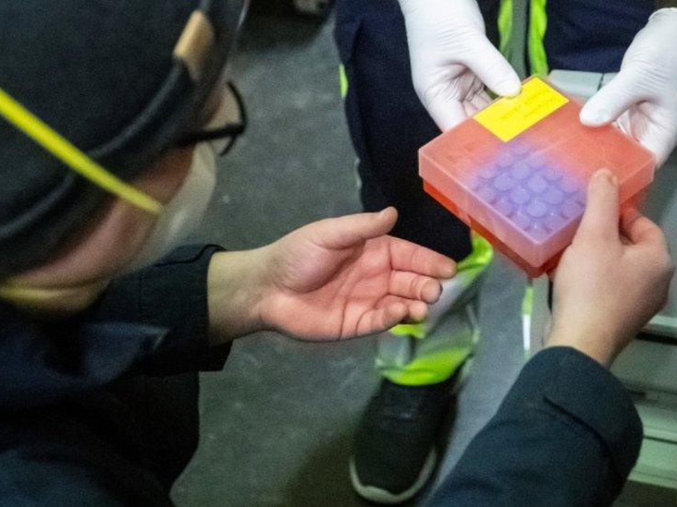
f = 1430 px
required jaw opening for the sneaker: 97 mm
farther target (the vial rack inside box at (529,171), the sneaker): The sneaker
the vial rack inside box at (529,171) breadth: 154 mm
